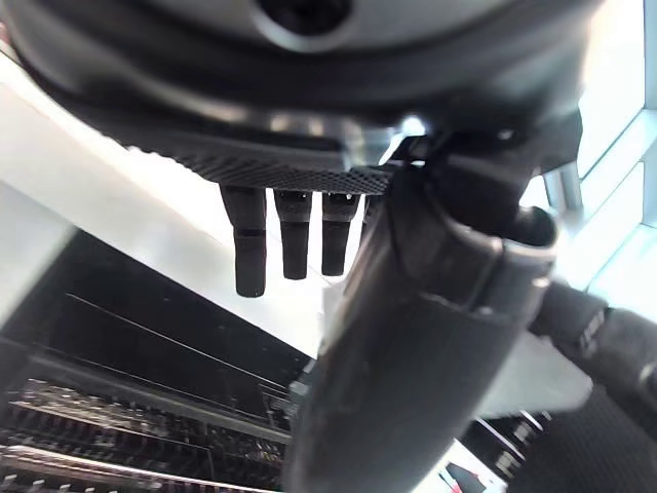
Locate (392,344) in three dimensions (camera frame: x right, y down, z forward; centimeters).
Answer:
(1.0, 1.8, 6.6)

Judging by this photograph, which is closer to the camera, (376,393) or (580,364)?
(376,393)

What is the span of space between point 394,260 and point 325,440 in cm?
4.8

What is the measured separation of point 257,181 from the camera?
8.2 cm

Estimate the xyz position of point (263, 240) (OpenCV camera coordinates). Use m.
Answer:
(-0.037, -0.009, 0.142)

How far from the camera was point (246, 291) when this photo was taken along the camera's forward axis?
150 mm

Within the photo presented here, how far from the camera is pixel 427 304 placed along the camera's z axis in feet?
0.201

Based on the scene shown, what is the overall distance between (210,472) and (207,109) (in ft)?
1.466

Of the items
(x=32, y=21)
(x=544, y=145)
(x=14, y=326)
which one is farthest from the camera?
(x=14, y=326)

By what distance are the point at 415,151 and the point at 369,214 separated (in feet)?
0.210

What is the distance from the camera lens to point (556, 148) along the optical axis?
0.065m

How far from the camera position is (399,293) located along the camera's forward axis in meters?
0.063

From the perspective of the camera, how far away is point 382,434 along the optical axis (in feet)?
0.237

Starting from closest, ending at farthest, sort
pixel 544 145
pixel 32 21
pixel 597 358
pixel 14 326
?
pixel 32 21 → pixel 544 145 → pixel 597 358 → pixel 14 326

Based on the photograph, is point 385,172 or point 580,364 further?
point 580,364

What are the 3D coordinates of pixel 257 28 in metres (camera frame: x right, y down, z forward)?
(-0.012, -0.033, 0.044)

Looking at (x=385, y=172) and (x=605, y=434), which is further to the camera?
(x=605, y=434)

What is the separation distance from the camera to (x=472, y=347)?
64mm

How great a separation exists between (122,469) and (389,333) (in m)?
0.390

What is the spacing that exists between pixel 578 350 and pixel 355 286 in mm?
150

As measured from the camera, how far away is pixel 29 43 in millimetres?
45

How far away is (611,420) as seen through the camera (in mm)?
172

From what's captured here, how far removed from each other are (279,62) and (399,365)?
6.1 centimetres
